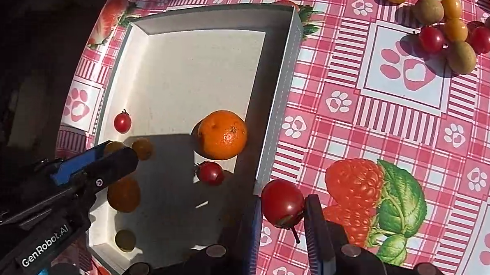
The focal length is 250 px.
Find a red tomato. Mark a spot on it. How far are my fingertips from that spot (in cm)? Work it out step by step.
Where the fingertips would meet: at (283, 208), depth ≈ 12.9 cm
Red tomato: at (283, 201), depth ≈ 11.4 cm
Forward = object depth − fingertip depth = 11.4 − 12.9 = -1.5 cm
Right of the fingertips ≈ 0.0 cm
Down from the fingertips ≈ -0.8 cm
Distance = √(forward² + right² + down²) = √((-1.5)² + 0.0² + (-0.8)²) = 1.7 cm
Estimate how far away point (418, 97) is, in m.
0.18
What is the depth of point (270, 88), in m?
0.21
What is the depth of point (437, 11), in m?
0.16
